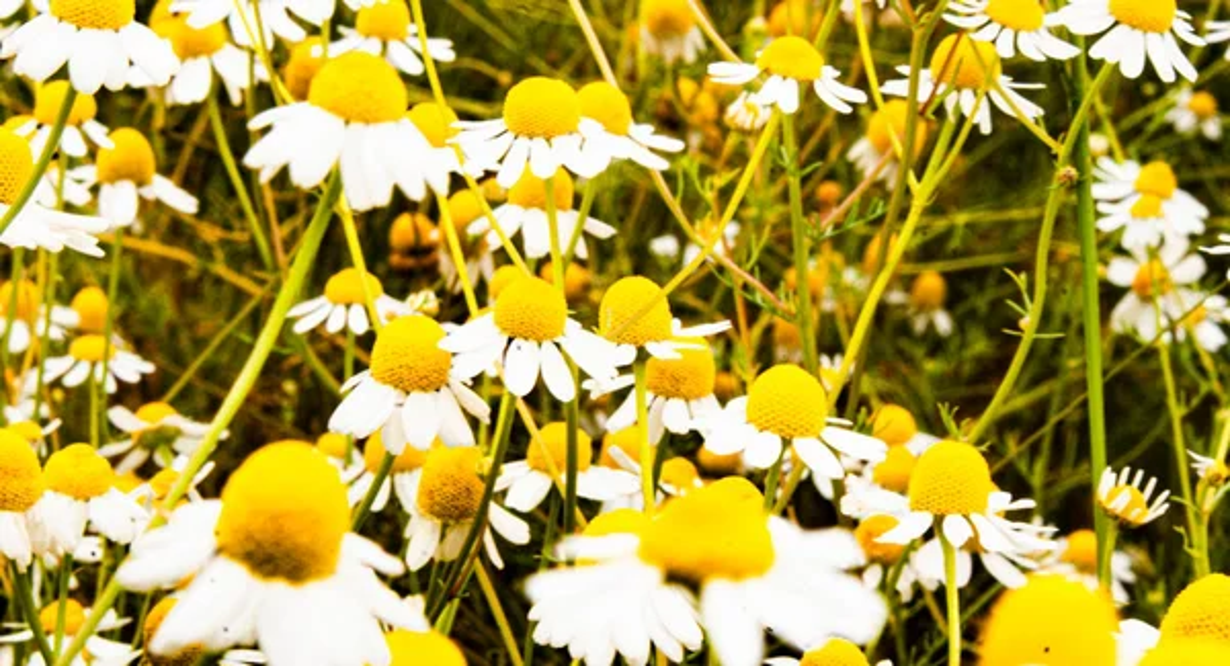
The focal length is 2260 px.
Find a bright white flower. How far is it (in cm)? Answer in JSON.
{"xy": [790, 76], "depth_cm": 27.7}
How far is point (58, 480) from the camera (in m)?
0.253
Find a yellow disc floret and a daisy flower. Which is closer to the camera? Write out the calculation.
Yellow disc floret: pixel (283, 515), depth ≈ 16.9 cm
Daisy flower: pixel (345, 134), depth ≈ 19.6 cm
Depths: 16.9 < 19.6
Answer: yellow disc floret
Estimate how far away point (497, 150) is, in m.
0.249
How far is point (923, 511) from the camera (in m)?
0.238
